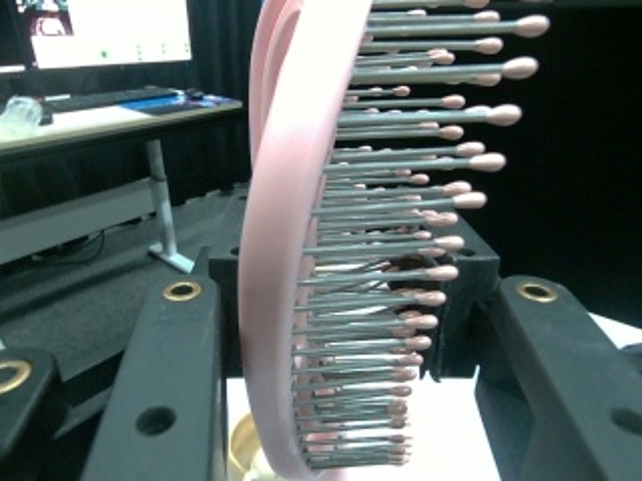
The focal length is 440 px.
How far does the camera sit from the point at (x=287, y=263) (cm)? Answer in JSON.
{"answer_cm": 6.7}
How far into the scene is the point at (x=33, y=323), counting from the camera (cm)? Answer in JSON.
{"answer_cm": 152.5}
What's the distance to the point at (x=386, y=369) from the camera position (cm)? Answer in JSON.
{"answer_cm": 9.2}
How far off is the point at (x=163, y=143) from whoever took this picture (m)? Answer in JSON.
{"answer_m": 2.249}
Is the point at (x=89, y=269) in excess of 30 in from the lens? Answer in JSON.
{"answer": true}
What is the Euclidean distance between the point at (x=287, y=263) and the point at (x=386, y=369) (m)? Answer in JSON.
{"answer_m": 0.039}
